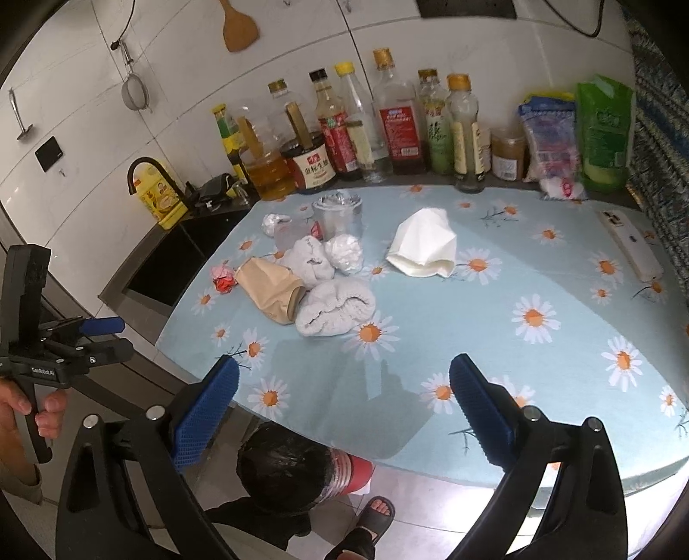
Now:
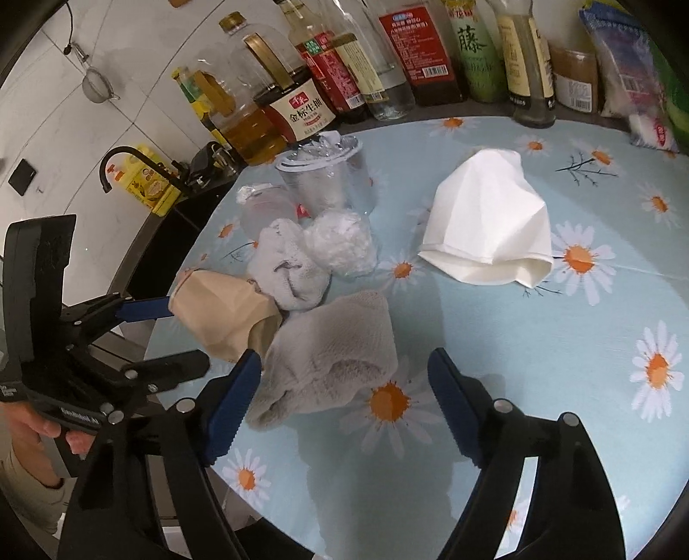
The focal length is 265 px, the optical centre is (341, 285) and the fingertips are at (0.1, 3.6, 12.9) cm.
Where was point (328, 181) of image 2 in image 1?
[340, 218]
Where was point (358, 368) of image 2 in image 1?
[359, 302]
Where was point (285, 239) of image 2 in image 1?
[313, 246]
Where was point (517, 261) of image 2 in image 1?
[438, 263]
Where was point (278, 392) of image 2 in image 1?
[316, 313]
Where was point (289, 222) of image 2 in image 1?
[314, 238]
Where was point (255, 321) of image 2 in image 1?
[293, 288]
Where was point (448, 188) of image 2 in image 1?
[404, 226]
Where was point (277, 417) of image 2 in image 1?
[315, 326]
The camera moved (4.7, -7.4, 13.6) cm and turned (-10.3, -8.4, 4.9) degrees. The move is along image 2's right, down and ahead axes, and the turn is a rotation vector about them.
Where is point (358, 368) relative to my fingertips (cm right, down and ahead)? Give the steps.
In image 1: (359, 302)
Lens distortion: small
Corrected for the turn = (359, 302) rotated by (10.3, 8.4, -4.9) degrees = (398, 251)
Parallax in y = 251 - 368 = -117 px
Pixels from centre = 251 - 285 = -34 px
Depth = (focal length * move down - pixels from centre * move ahead) / parallax = (265 * (-7.4) - (-34) * 13.6) / (-117) = (-1961 - (-462.4)) / (-117) = -1498.6 / (-117) = 12.8 cm
Right of the camera = (x - centre x) * depth / focal length = (358 - 341) * 12.8 / 265 = 0.8 cm
Down from the camera = (y - centre y) * depth / focal length = (368 - 285) * 12.8 / 265 = 4.0 cm
From the fingertips = (right, down, depth) - fingertips = (0.8, 4.0, 12.8) - (0.1, 3.6, 12.9) = (0.7, 0.4, -0.1) cm
Between the fingers? yes
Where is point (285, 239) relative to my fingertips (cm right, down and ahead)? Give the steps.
In image 1: (313, 246)
Lens distortion: small
Corrected for the turn = (313, 246) rotated by (10.3, 8.4, -4.9) degrees = (346, 197)
Parallax in x = 346 - 285 = 61 px
Pixels from centre = 346 - 341 = 5 px
Depth = (focal length * move right - pixels from centre * move ahead) / parallax = (265 * 4.7 - 5 * 13.6) / 61 = (1245.5 - 68) / 61 = 1177.5 / 61 = 19.3 cm
Right of the camera ≈ -4.2 cm
Down from the camera ≈ -3.5 cm
From the fingertips = (right, down, depth) - fingertips = (-4.2, -3.5, 19.3) - (0.1, 3.6, 12.9) = (-4.3, -7.1, 6.4) cm
Between the fingers? no
